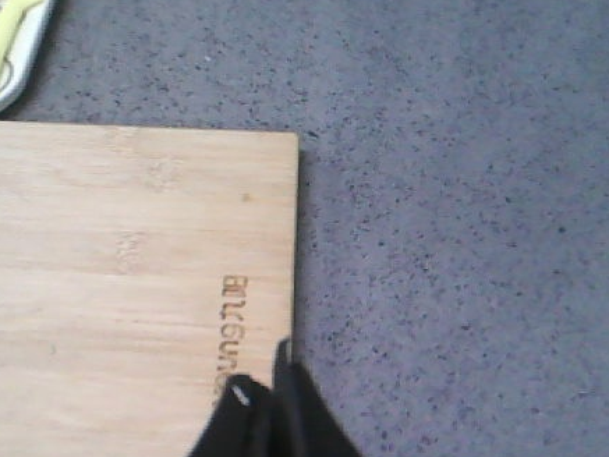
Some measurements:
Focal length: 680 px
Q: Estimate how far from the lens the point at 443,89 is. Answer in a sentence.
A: The point at 443,89 sits 38.1 cm from the camera.
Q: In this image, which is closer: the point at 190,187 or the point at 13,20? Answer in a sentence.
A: The nearer to the camera, of the point at 190,187 and the point at 13,20, is the point at 190,187.
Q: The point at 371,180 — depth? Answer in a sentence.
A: The depth of the point at 371,180 is 34.0 cm.
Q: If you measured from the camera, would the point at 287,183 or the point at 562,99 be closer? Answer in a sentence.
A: Of the point at 287,183 and the point at 562,99, the one in front from the camera's view is the point at 287,183.
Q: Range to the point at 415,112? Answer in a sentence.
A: The point at 415,112 sits 37.0 cm from the camera.
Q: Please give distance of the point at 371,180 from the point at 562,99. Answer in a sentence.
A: From the point at 371,180 to the point at 562,99 it is 12.1 cm.
